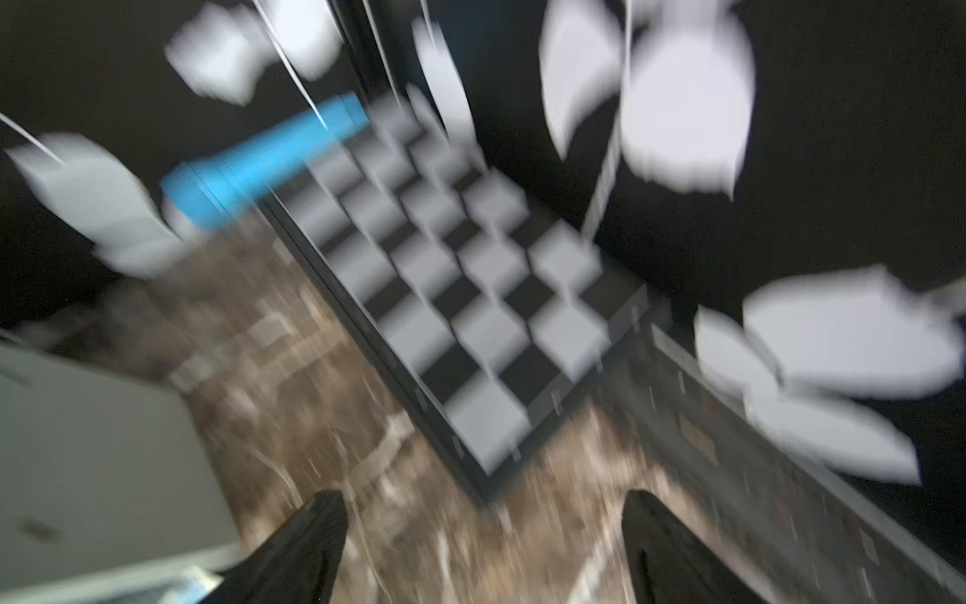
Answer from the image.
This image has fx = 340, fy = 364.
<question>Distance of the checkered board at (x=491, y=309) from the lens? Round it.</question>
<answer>26 centimetres</answer>
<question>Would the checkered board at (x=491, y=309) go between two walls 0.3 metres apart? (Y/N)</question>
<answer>Y</answer>
